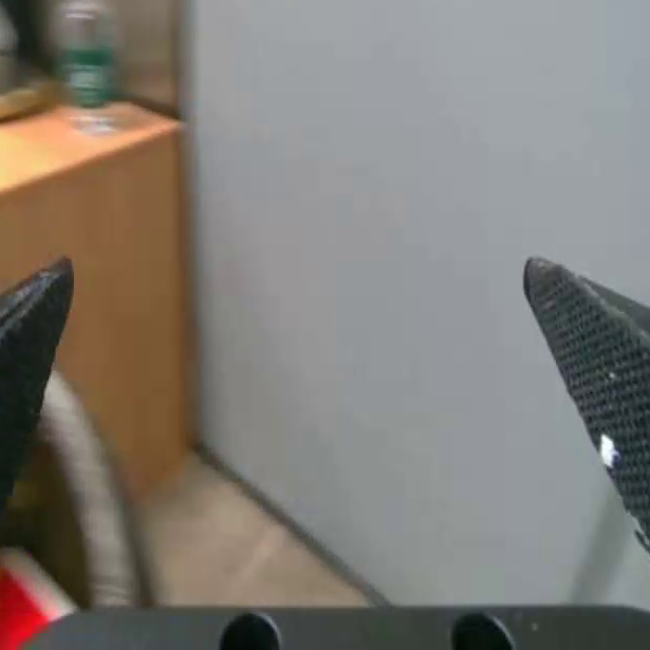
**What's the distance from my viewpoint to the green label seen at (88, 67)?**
582 mm

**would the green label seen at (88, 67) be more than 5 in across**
no

